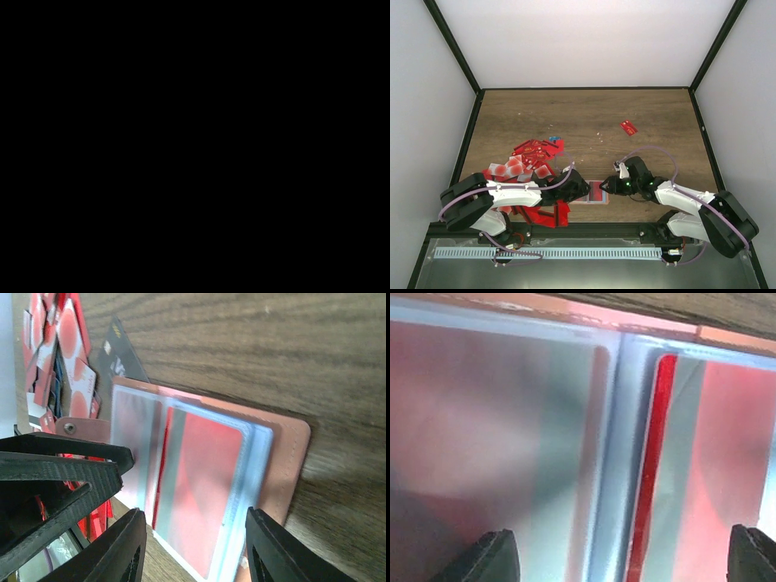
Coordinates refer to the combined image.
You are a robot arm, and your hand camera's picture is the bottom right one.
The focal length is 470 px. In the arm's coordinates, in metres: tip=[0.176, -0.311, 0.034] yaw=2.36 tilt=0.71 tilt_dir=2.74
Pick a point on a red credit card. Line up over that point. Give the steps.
Red credit card: pixel (711, 491)
Going straight down, the gripper lands at: (575, 525)
Gap right in the picture ≈ 0.044 m
Gap up in the picture ≈ -0.003 m
Picture right, in the arm's axes = (cos(yaw), sin(yaw)) = (cos(2.36), sin(2.36)) = (-0.710, 0.704)
Picture up, in the arm's axes = (-sin(yaw), cos(yaw)) = (-0.704, -0.710)
Move = gap right × picture right + gap up × picture up = 0.044 × (-0.710, 0.704) + (-0.003) × (-0.704, -0.710) = (-0.029, 0.033) m
Target = tip + move = (0.176, -0.311) + (-0.029, 0.033) = (0.147, -0.278) m
Distance to move = √((-0.029)² + 0.033²) = 0.044 m
Already lined up (within 0.02 m)? 0.044 ≥ 0.02, so no
